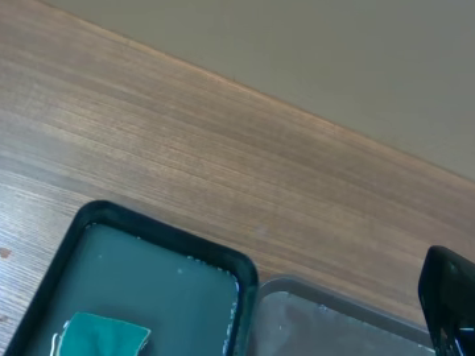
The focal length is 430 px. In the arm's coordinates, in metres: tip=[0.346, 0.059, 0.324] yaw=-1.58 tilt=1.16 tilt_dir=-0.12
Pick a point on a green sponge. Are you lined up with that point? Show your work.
Green sponge: at (96, 335)
Spot straight below the gripper: below the image
Error right in the image ≈ -0.011 m
Error up in the image ≈ 0.051 m
Image right, in the arm's axes = (cos(yaw), sin(yaw)) = (cos(-1.58), sin(-1.58)) = (-0.009, -1.000)
Image up, in the arm's axes = (-sin(yaw), cos(yaw)) = (1.000, -0.009)
Move = error right × image right + error up × image up = -0.011 × (-0.009, -1.000) + 0.051 × (1.000, -0.009) = (0.051, 0.011) m
Target = tip + move = (0.346, 0.059) + (0.051, 0.011) = (0.397, 0.070) m
Length of the move = √(0.051² + 0.011²) = 0.052 m
Lined up (within 0.02 m)? 0.052 ≥ 0.02, so no
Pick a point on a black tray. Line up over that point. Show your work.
Black tray: at (106, 212)
Spot straight below the gripper: below the image
Error right in the image ≈ -0.022 m
Error up in the image ≈ 0.168 m
Image right, in the arm's axes = (cos(yaw), sin(yaw)) = (cos(-1.58), sin(-1.58)) = (-0.009, -1.000)
Image up, in the arm's axes = (-sin(yaw), cos(yaw)) = (1.000, -0.009)
Move = error right × image right + error up × image up = -0.022 × (-0.009, -1.000) + 0.168 × (1.000, -0.009) = (0.168, 0.020) m
Target = tip + move = (0.346, 0.059) + (0.168, 0.020) = (0.514, 0.079) m
Length of the move = √(0.168² + 0.020²) = 0.169 m
Lined up before the move (within 0.02 m)? 0.169 ≥ 0.02, so no
